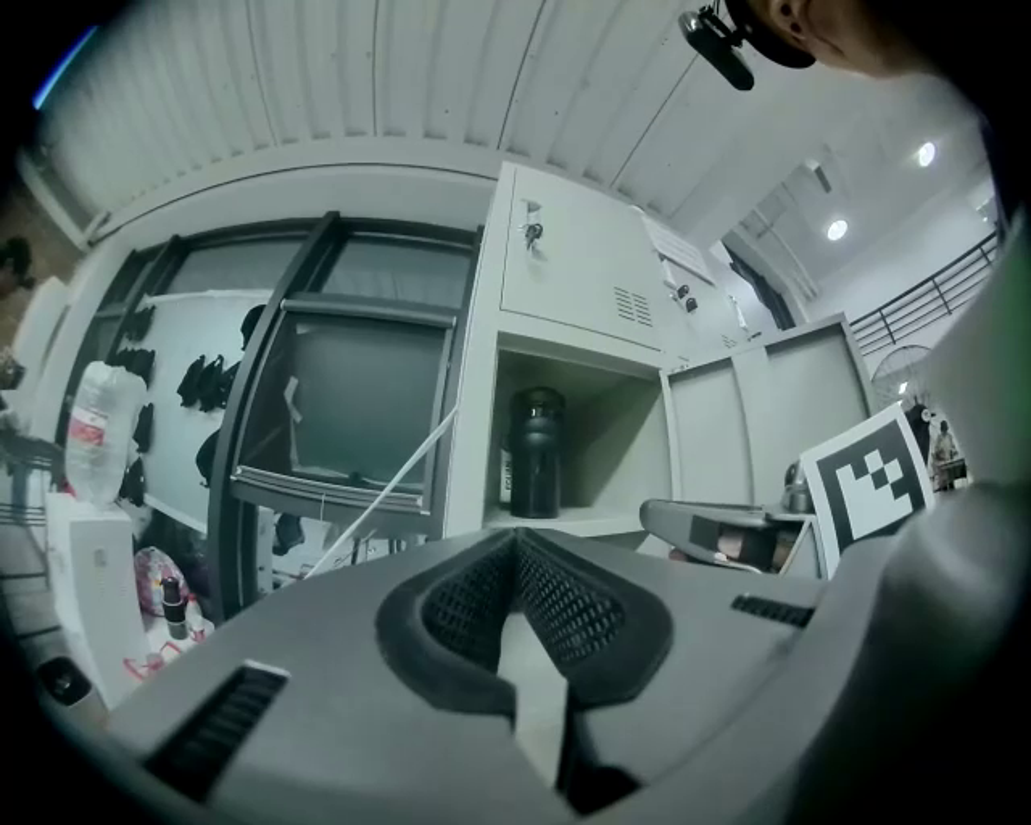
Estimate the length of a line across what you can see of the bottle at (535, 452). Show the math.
Physical size ≈ 7.7 cm
Opposite edges: (508, 451), (561, 454)
Size in pixels = √((561 - 508)² + (454 - 451)²) = 53 px
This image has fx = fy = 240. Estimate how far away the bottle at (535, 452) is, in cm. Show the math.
Depth = focal length × physical size / size in pixels = 240 × 7.7 / 53 = 34.9 cm
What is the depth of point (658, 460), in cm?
34.3
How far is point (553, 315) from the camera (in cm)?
30.5
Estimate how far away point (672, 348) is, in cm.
36.0
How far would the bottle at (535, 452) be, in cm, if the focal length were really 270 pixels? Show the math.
Depth = focal length × physical size / size in pixels = 270 × 7.7 / 53 = 39.2 cm
